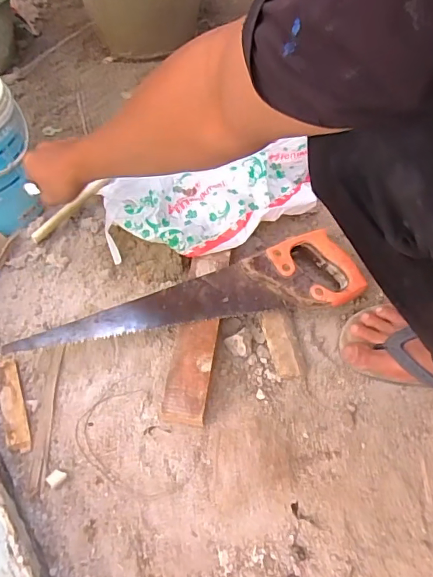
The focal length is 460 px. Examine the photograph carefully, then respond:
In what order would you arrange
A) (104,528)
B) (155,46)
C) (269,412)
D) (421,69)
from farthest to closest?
(155,46), (269,412), (104,528), (421,69)

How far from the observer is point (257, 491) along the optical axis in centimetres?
50.8

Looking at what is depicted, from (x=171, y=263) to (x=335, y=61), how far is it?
0.453m

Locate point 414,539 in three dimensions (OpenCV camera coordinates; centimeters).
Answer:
(21.4, 27.3, 50.1)

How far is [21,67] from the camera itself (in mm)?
899

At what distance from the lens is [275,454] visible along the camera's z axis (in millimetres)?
529

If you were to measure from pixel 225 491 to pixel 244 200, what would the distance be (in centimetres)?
37.7

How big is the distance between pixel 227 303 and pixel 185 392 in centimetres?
12.8

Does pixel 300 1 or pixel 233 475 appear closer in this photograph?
pixel 300 1

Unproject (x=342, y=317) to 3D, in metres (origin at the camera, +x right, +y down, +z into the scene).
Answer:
(0.172, 0.041, 0.633)

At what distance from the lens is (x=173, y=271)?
2.118 ft

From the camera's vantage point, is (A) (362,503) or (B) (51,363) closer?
(A) (362,503)

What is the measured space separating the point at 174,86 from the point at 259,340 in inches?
14.59

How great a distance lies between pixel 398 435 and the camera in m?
0.561

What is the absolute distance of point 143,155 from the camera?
408 mm

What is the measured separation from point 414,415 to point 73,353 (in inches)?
17.25

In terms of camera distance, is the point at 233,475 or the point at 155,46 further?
the point at 155,46

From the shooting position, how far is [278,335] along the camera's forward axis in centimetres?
60.0

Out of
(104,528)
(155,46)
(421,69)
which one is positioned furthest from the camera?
(155,46)

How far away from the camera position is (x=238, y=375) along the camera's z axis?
1.930 ft

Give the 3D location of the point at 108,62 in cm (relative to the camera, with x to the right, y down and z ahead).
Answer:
(-21.4, -44.7, 91.0)

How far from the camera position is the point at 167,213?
0.631 m

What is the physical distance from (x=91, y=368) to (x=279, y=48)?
46.8cm
